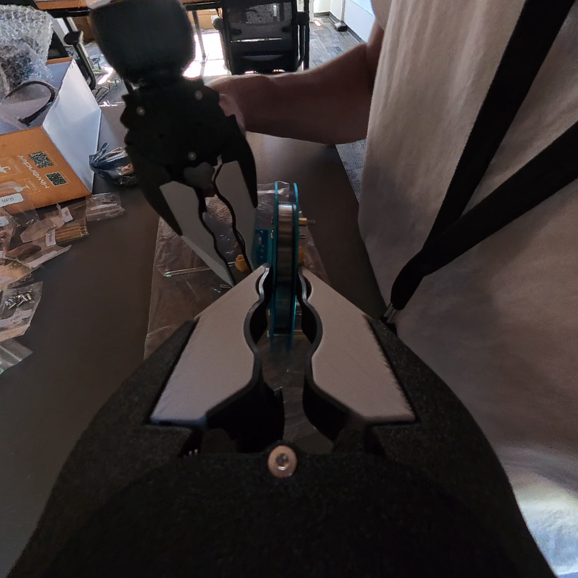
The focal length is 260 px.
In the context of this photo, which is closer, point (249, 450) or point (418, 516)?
point (418, 516)

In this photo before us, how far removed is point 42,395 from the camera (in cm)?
20.3

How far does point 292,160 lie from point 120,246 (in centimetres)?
26.8

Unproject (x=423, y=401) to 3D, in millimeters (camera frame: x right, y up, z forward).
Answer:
(35, -29, 67)

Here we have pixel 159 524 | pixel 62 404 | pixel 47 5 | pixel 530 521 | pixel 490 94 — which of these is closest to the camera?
pixel 159 524

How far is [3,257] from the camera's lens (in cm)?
29.2

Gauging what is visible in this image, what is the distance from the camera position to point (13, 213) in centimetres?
32.8

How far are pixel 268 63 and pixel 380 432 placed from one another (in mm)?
2396

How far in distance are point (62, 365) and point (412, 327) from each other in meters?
0.290

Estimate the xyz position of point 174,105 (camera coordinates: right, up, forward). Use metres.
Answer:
(-0.085, 0.136, 0.195)

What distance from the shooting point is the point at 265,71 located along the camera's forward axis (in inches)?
73.70

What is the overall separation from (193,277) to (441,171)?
0.745ft

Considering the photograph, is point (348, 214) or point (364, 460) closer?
point (364, 460)

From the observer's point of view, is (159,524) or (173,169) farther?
(173,169)

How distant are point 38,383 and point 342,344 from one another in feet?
0.856

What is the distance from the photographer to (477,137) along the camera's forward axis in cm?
11.9

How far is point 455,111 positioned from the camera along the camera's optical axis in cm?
13.9

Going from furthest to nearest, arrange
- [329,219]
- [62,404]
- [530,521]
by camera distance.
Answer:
[329,219] → [62,404] → [530,521]

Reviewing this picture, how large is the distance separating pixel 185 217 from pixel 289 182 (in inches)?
7.69

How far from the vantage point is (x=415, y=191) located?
18.1 cm

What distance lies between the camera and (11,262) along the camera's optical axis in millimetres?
283

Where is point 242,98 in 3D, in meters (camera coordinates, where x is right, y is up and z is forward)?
(-0.050, 0.204, 0.283)

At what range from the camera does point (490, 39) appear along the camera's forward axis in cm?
11.6
